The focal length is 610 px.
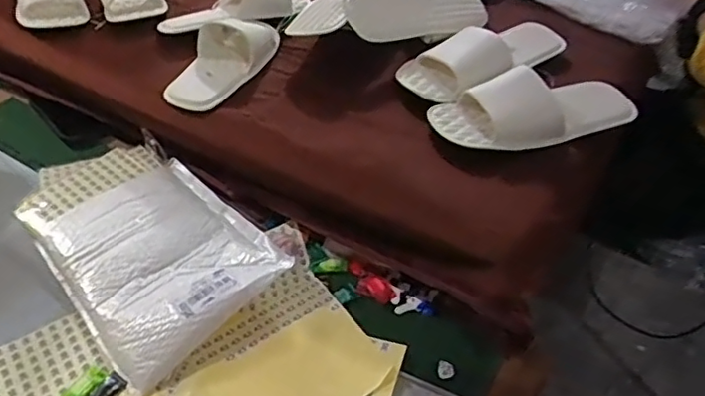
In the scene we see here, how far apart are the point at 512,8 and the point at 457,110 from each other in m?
0.331

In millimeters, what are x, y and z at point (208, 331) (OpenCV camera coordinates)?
(-153, 143, 650)

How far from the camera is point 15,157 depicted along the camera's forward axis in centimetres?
88.7

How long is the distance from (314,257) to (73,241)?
29.2 centimetres

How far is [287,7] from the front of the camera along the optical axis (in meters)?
0.966

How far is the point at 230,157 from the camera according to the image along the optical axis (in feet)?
2.538

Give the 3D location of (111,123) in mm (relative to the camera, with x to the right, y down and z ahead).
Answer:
(-360, -111, 910)

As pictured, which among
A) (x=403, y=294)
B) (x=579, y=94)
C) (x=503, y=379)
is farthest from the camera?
(x=579, y=94)

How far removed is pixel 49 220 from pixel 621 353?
1294 mm

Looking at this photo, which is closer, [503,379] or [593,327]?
[503,379]

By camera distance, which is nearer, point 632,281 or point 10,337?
point 10,337

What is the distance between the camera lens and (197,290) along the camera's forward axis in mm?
676

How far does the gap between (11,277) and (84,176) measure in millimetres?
159

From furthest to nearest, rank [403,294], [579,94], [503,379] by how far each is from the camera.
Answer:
1. [579,94]
2. [403,294]
3. [503,379]

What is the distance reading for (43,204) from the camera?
0.777 metres

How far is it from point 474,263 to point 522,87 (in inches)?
9.90

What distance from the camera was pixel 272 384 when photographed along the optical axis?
62.7 cm

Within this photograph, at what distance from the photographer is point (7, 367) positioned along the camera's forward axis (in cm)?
63.9

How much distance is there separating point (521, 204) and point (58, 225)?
55.7cm

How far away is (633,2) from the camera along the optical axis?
0.952 meters

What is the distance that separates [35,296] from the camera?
2.325ft

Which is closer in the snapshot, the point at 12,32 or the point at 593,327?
the point at 12,32

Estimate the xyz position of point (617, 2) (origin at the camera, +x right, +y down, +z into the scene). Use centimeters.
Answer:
(42.1, -31.0, 96.7)
